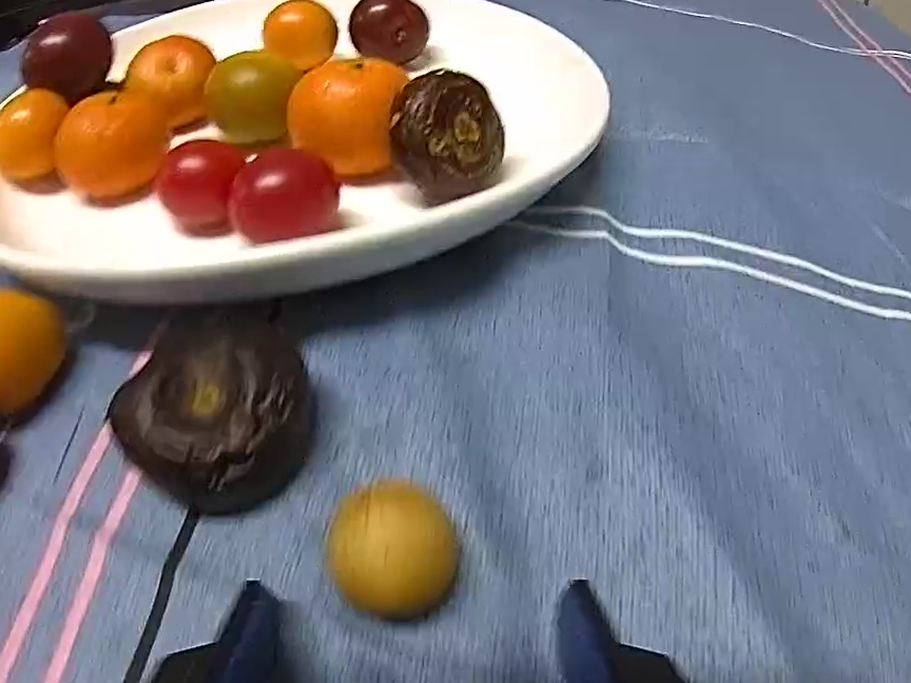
If this photo were mirrored left-to-right, would the dark wrinkled fruit at x=213, y=410 then appear to the left of the small yellow fruit at x=392, y=549?
No.

From the middle of the image, which direction, left or right, should a sideways sweep go so that it reaches the border having never met the dark wrinkled fruit at x=213, y=410?
Right.

